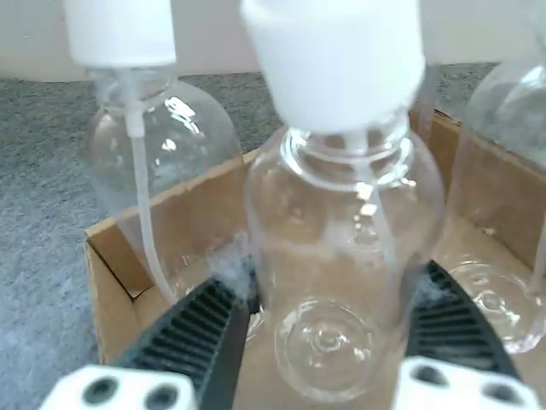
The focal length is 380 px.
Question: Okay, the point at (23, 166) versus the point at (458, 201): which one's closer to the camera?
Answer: point at (458, 201)

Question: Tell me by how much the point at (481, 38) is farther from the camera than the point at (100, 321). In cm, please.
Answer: 14.1

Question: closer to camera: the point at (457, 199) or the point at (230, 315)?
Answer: point at (230, 315)

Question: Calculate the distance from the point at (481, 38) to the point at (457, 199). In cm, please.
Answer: 15.9

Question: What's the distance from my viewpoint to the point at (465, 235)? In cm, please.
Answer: 16.6

